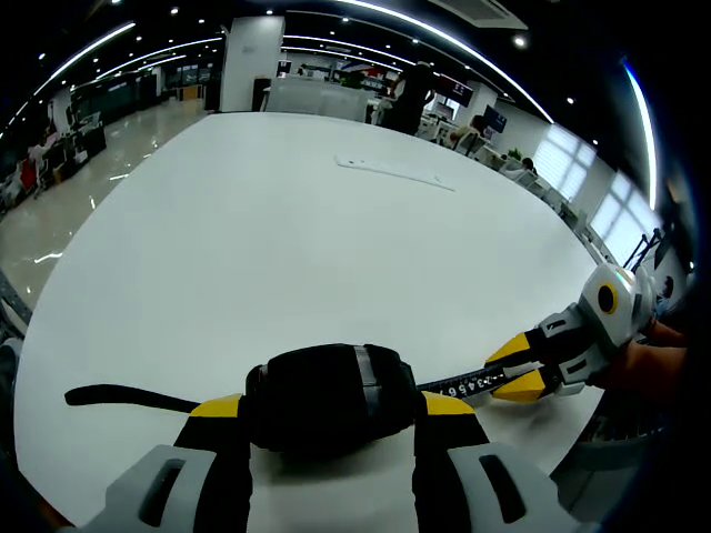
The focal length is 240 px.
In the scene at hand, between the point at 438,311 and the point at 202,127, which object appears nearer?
the point at 438,311

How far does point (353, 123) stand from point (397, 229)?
2.440 ft

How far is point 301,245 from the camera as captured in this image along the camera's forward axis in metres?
0.247

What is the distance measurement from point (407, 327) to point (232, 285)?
0.162m

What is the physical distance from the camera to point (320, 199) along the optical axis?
320 millimetres

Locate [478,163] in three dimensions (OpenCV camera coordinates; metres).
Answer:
(0.732, -0.640, 1.014)

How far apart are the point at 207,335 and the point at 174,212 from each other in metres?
0.191

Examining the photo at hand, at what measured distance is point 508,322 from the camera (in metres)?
0.246

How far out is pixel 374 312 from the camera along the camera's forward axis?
0.212m

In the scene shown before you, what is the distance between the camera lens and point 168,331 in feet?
0.488

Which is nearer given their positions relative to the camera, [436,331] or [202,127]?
[436,331]

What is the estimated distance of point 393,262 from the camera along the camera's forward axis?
10.38 inches

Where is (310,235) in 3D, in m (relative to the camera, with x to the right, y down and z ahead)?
(-0.038, -0.051, 0.261)

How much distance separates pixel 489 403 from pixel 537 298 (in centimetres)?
25.5

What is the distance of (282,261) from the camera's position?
22.7 centimetres

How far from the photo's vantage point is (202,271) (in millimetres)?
195

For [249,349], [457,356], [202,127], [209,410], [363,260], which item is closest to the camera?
[209,410]
